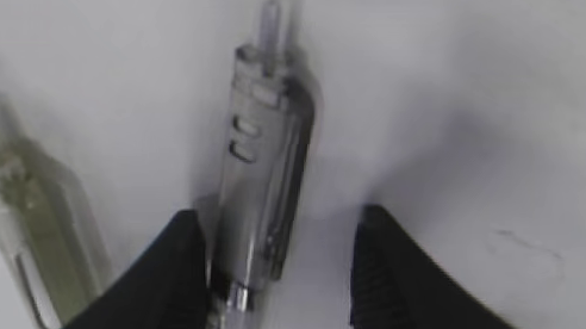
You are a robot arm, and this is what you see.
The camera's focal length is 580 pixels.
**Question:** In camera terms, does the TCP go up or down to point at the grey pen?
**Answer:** Up

